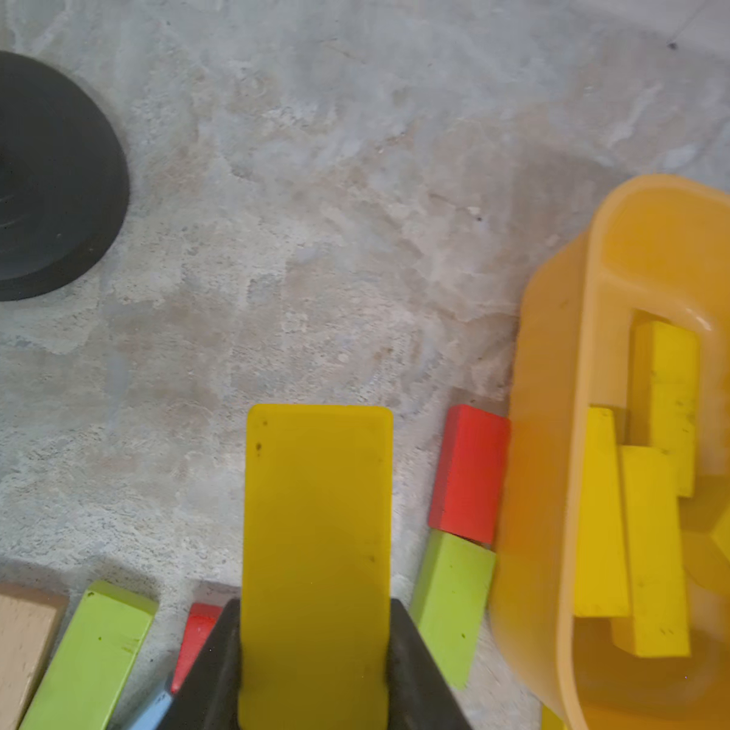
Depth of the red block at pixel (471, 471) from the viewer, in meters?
0.202 meters.
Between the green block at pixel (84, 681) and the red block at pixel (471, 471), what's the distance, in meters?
0.184 meters.
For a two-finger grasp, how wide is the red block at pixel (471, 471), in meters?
0.034 meters.
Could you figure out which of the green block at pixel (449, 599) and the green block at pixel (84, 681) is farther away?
The green block at pixel (449, 599).
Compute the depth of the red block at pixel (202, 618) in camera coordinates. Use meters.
0.168 meters.
